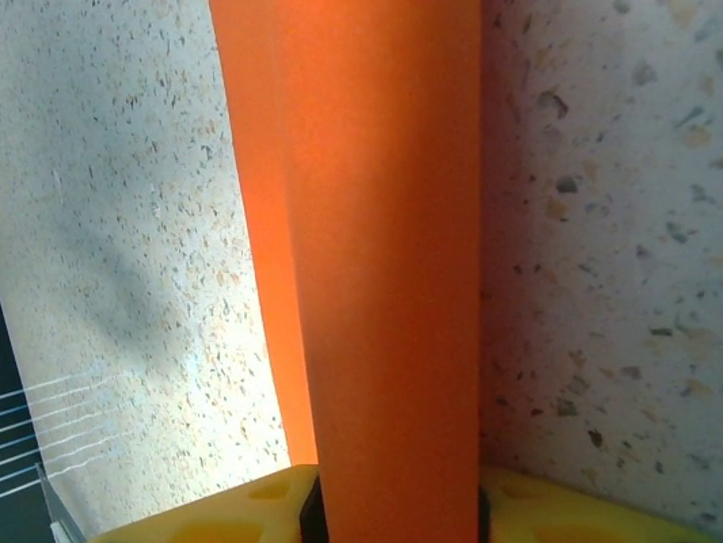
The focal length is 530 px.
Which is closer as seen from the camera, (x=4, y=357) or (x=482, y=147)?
(x=482, y=147)

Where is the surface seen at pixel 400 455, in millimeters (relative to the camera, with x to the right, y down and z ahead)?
(5, 22, 62)

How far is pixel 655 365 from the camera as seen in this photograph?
2.53 inches

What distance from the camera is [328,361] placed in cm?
6.2

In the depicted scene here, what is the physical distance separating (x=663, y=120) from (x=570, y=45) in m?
0.015

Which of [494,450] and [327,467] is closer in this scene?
[327,467]

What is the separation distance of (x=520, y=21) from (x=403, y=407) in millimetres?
52

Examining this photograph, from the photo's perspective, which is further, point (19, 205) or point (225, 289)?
point (19, 205)

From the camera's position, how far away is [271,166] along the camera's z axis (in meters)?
0.106

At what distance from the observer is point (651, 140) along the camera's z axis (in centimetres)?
6.0

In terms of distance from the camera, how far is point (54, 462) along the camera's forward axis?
512 millimetres

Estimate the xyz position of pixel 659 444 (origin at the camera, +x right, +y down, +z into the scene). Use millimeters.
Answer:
(39, 22, 66)

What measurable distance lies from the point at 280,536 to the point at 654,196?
2.41 inches

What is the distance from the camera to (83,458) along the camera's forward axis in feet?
1.279

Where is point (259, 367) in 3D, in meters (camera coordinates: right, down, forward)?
(-0.028, 0.026, 0.146)

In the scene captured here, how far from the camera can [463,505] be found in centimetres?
6.6

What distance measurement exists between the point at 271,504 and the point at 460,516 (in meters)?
0.026

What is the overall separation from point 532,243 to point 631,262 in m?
0.014

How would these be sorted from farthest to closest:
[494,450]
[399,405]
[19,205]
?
[19,205]
[494,450]
[399,405]

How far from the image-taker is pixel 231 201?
0.138 m

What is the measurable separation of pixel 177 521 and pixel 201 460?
0.138 meters

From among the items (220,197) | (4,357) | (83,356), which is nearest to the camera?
(220,197)

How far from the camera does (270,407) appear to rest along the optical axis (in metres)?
0.146
